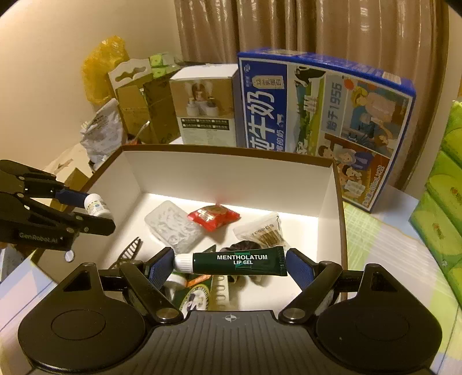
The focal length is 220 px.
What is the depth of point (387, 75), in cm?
20.4
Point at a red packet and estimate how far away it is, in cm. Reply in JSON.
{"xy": [214, 216], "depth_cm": 30.9}
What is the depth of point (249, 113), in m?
0.370
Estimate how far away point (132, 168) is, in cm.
36.4
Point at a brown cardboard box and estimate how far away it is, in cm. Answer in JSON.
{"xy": [154, 107], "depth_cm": 98.4}
